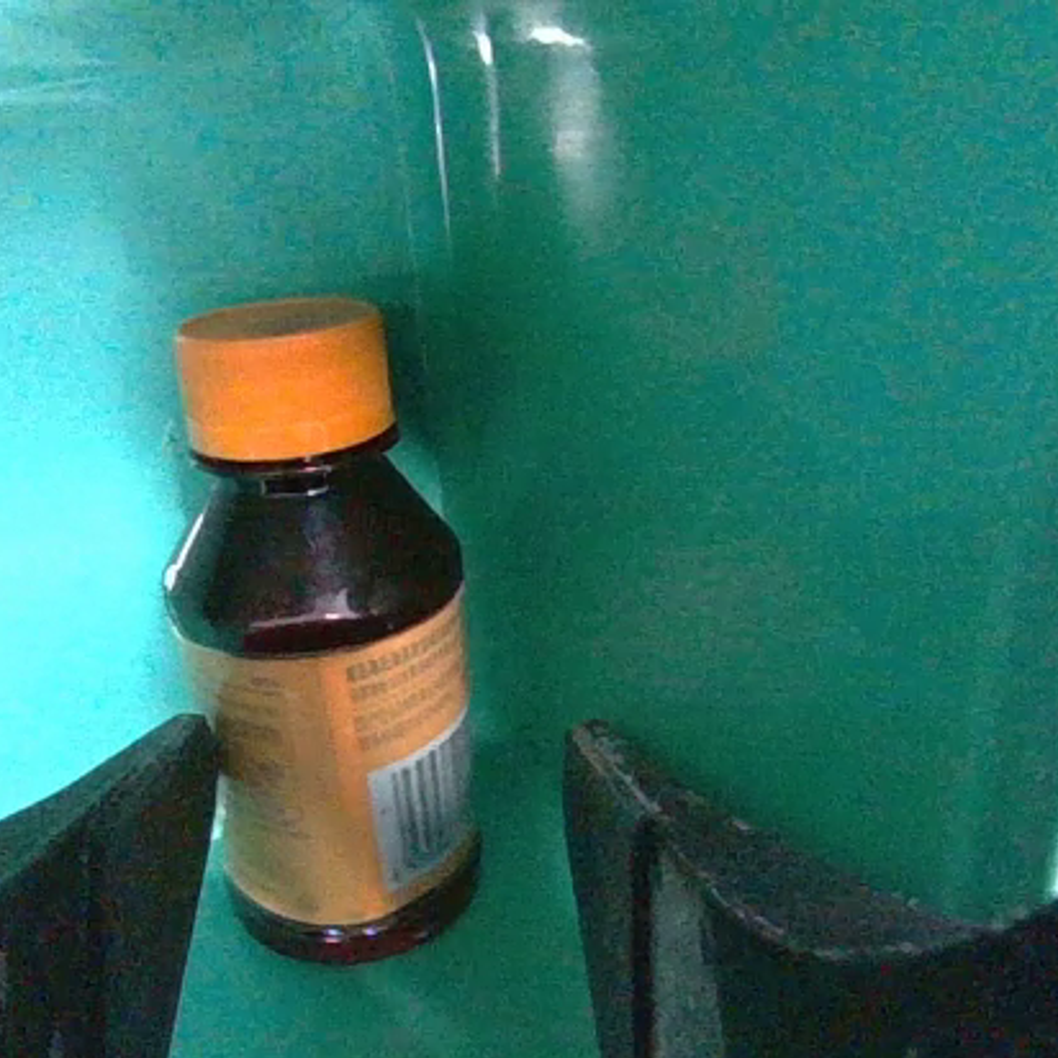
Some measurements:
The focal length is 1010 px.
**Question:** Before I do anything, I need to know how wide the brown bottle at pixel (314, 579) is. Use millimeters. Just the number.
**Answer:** 37

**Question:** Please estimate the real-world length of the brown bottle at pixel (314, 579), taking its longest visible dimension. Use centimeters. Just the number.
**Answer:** 9.3

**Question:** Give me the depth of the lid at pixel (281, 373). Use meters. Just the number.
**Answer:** 0.118

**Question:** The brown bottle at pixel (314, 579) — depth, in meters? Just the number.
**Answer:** 0.126

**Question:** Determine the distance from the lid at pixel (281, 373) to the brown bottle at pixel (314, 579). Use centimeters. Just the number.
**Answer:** 2.5

